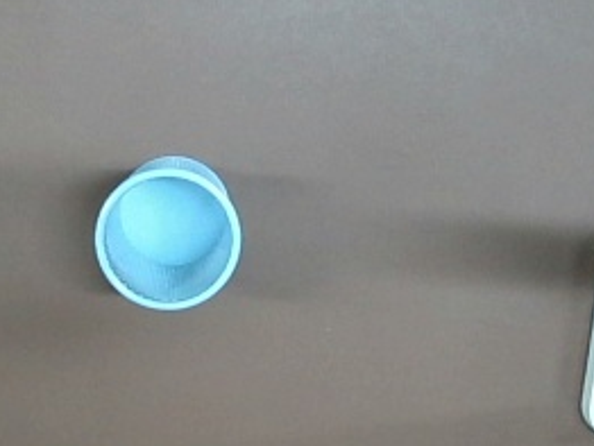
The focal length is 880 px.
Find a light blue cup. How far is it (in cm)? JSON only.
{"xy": [168, 229], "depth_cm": 63.0}
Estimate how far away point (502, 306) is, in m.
0.654
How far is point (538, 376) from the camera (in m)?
0.666
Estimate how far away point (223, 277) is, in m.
0.545
